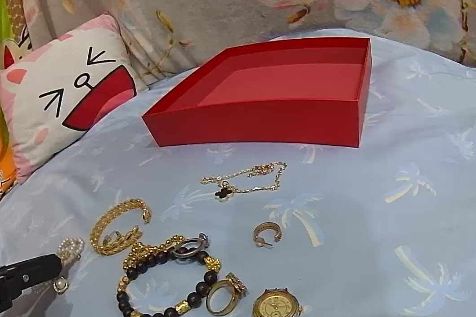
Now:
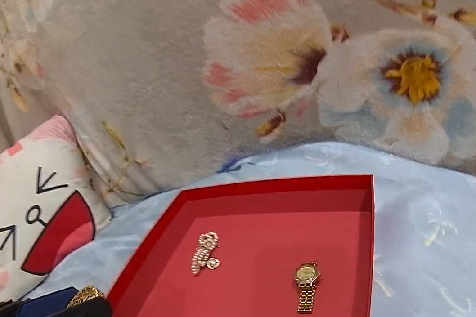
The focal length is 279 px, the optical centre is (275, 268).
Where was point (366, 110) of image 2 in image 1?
[369, 10]
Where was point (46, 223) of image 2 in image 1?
[93, 87]
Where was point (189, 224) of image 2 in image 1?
[229, 72]
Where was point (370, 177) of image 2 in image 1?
[368, 40]
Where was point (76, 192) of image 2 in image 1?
[122, 66]
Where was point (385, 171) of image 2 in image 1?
[381, 45]
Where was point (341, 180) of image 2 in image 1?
[348, 41]
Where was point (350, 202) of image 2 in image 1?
[351, 57]
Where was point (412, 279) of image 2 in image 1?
[397, 92]
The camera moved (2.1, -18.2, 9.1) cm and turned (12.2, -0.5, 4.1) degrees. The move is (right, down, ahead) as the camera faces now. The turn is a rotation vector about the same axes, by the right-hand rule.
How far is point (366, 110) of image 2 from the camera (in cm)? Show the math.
Same point in image 1: (369, 10)
Lens distortion: too large to triangulate
Depth by eye ≈ 28.3 cm
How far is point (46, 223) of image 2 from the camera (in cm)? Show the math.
Same point in image 1: (93, 87)
Lens distortion: too large to triangulate
Depth by eye ≈ 38.9 cm
